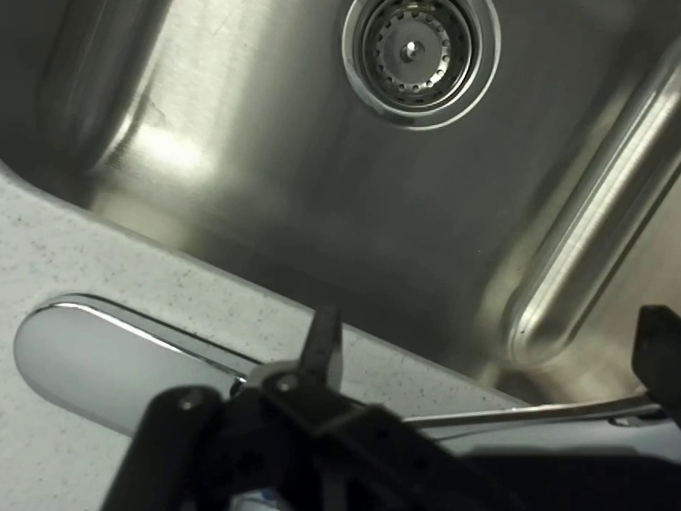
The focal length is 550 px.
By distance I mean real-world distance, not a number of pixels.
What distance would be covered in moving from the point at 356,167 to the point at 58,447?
10.33 inches

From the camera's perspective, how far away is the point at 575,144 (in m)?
0.412

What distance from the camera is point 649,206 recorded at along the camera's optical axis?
390mm

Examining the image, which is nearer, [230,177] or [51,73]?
[51,73]

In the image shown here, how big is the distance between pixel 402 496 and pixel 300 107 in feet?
1.188

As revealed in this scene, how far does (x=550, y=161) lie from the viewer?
41.8 centimetres

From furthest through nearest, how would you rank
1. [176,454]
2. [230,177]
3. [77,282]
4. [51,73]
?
[230,177]
[51,73]
[77,282]
[176,454]

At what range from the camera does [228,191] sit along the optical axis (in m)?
0.414

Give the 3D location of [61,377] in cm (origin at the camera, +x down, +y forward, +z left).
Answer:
(5.9, 27.5, 13.4)

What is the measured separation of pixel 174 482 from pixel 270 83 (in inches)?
13.88

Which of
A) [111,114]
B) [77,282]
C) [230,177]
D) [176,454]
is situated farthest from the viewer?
[230,177]

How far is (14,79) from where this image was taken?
0.989 ft

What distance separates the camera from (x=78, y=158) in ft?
1.216

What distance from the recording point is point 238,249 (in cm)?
41.3

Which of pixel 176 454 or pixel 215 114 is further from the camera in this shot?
pixel 215 114

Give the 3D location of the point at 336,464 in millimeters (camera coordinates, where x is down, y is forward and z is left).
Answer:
(35, 93, 1)

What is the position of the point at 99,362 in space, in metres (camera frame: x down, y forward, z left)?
(0.052, 0.273, 0.115)

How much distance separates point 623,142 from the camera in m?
0.399

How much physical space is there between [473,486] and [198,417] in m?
0.053

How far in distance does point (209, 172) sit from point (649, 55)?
334 millimetres

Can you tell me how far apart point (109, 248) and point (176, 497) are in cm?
20.6

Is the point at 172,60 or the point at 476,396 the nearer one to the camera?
the point at 476,396

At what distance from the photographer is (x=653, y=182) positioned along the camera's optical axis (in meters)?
0.389
